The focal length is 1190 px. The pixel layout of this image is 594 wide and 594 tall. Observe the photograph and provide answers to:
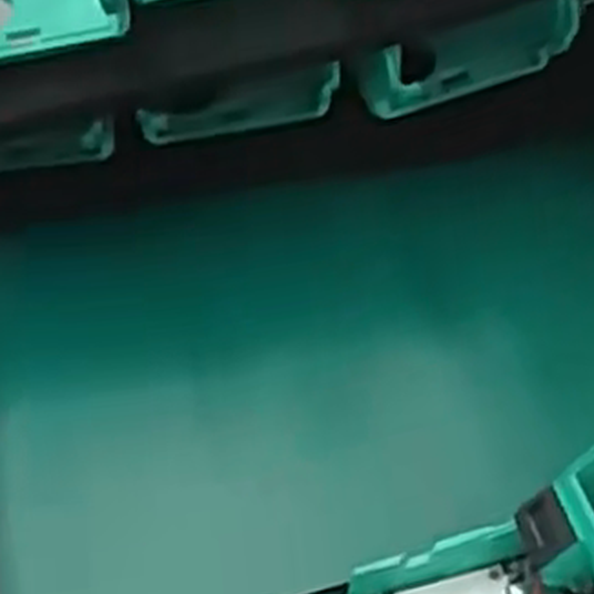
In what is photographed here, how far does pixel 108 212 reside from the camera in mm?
493

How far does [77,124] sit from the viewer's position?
0.42 meters

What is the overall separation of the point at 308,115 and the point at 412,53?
0.05m

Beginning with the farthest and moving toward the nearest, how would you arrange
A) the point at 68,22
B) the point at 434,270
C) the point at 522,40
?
the point at 434,270
the point at 522,40
the point at 68,22

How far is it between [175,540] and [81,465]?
55mm

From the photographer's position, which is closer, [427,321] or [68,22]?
[68,22]

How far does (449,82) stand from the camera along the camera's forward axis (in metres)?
0.49

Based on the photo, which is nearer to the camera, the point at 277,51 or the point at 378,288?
the point at 277,51

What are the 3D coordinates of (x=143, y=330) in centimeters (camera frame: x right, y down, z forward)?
(-6.6, 1.4, 51.0)

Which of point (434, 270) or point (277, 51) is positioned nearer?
point (277, 51)

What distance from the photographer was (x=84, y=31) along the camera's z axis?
0.41 m

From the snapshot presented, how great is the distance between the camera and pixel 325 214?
1.676 ft

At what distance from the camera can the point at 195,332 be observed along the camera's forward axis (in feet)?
1.69

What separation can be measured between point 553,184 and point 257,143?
0.13m

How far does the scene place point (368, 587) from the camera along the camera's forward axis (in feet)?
1.11

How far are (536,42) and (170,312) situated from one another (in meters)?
0.19

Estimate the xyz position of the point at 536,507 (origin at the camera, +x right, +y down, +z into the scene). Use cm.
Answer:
(6.5, 5.7, 32.2)

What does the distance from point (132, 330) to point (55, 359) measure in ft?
0.11

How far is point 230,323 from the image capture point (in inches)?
20.32

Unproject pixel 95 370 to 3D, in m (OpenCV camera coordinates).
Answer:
(-0.085, 0.031, 0.508)

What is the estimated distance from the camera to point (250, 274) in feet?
1.69

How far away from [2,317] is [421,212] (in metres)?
0.18

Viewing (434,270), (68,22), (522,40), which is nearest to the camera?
(68,22)
